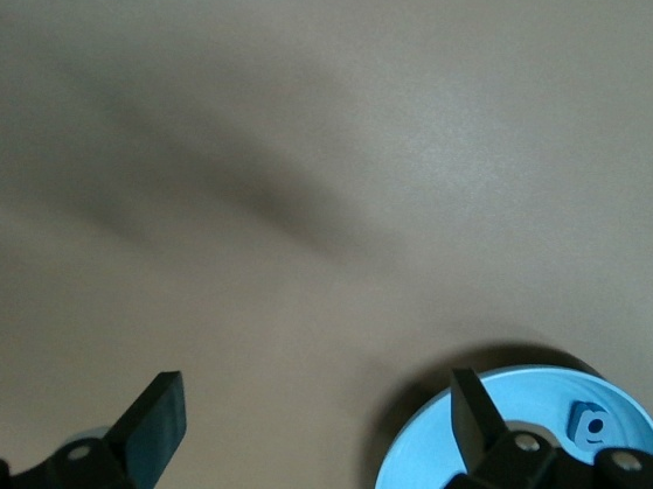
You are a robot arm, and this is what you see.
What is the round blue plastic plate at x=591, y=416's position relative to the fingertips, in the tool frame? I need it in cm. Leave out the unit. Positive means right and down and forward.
[+17.3, +9.2, +12.2]
